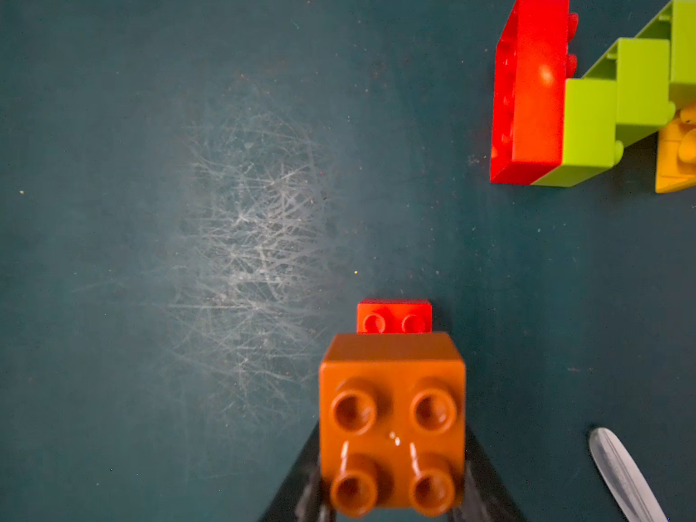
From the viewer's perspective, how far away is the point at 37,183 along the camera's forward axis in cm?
17.6

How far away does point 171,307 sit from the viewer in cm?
16.3

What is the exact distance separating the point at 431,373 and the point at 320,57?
152 mm

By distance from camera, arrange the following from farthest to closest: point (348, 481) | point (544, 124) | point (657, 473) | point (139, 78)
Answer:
point (139, 78) > point (657, 473) > point (544, 124) > point (348, 481)

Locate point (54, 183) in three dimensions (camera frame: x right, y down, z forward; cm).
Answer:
(-14.9, -3.7, 17.4)

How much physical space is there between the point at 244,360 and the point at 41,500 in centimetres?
11.8

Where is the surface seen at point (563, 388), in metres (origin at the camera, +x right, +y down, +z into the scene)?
(0.103, 0.056, 0.135)

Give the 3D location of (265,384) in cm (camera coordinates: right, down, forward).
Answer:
(-3.9, 5.6, 15.5)

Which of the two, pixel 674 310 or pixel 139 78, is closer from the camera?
pixel 674 310

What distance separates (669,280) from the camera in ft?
0.421

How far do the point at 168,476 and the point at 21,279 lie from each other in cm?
11.9

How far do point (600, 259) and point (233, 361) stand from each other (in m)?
0.184

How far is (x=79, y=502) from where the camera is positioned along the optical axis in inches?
6.59

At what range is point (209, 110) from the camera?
163 millimetres

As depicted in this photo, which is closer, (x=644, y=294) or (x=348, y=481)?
(x=348, y=481)

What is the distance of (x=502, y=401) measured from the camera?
139 mm

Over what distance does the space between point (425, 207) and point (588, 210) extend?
0.078 m

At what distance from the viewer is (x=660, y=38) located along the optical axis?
0.107 metres

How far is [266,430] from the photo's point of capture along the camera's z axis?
0.507 ft

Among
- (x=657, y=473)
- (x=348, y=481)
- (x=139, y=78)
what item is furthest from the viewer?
(x=139, y=78)

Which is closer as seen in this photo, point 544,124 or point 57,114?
point 544,124

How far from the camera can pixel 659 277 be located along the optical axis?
0.129 metres

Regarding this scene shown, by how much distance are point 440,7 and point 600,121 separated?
3.74 inches
